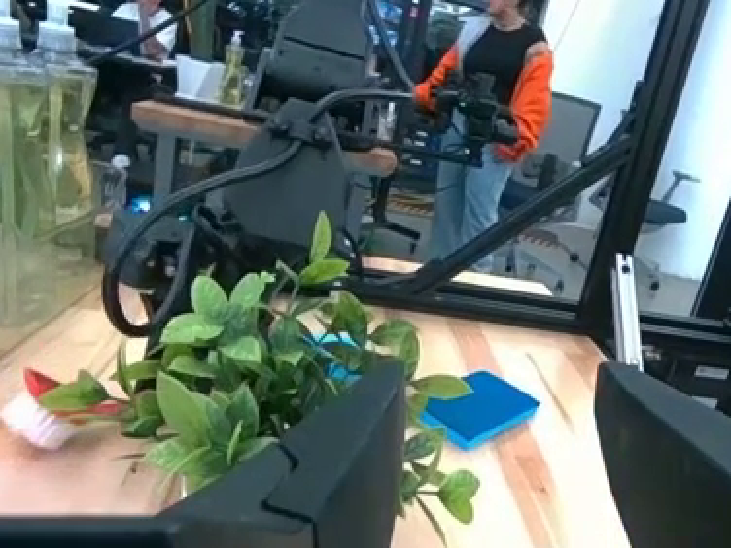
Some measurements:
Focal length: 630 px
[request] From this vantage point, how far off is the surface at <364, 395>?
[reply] ~9.1 cm
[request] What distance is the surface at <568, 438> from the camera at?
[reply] ~49.4 cm
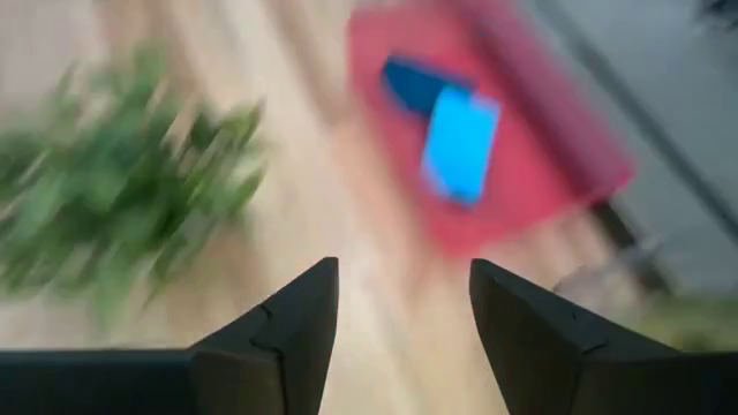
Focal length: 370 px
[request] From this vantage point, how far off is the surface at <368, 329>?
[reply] ~30.7 cm
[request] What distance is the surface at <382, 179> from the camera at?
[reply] ~36.8 cm
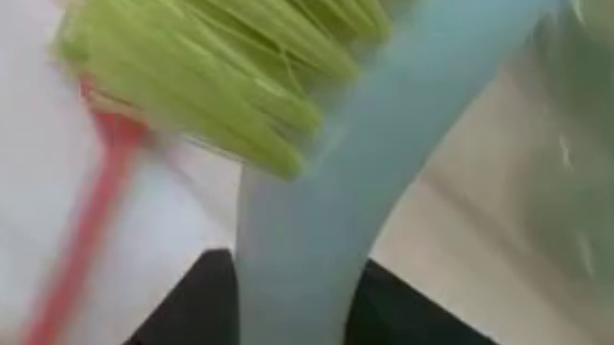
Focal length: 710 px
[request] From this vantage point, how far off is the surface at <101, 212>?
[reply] ~22.7 cm
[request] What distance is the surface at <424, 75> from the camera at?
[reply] ~9.2 cm
